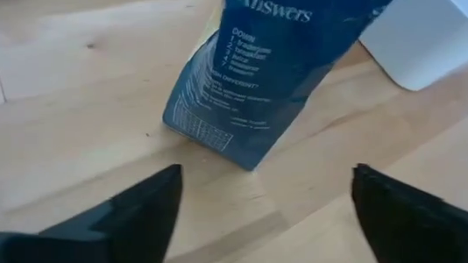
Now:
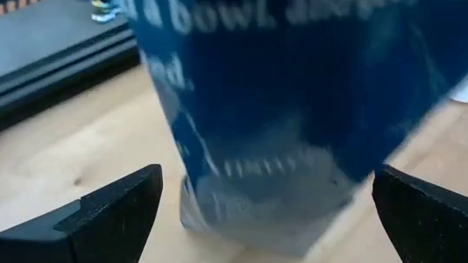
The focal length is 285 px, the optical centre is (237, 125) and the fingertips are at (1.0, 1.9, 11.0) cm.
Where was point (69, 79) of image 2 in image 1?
out of view
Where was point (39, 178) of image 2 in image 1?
[56, 33]
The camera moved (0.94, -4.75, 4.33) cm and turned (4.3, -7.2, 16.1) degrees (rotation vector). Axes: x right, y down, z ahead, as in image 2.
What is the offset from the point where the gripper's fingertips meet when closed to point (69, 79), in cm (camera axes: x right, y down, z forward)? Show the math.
In image 1: out of view, so can't triangulate
Estimated depth ≈ 20.5 cm
Right of the camera = (x − centre x) × depth / focal length = (69 − 237) × 20.5 / 285 = -12.1 cm
Down from the camera = (y − centre y) × depth / focal length = (79 − 125) × 20.5 / 285 = -3.3 cm
From the fingertips = (right, down, depth) − fingertips = (-12.1, -3.3, 20.5) − (1.0, 1.9, 11.0) = (-13.1, -5.2, 9.5) cm
Is that point where the fingertips would close? no
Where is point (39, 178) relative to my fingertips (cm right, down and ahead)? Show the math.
In image 1: (56, 33)
Lens distortion: small
Corrected for the turn = (56, 33) rotated by (-4.3, 7.2, -16.1) degrees = (91, 106)
Disparity in y = 106 − 178 = -72 px
Pixels from centre = 106 − 125 = -19 px
Depth = (focal length × move down − pixels from centre × move ahead) / disparity = (285 × (-4.75) − (-19) × 4.33) / (-72) = (-1353.75 − (-82.27)) / (-72) = -1271.48 / (-72) = 17.7 cm
Right of the camera ≈ -12.5 cm
Down from the camera ≈ 3.3 cm
From the fingertips = (right, down, depth) − fingertips = (-12.5, 3.3, 17.7) − (1.0, 1.9, 11.0) = (-13.5, 1.4, 6.7) cm
Is that point where the fingertips would close? no
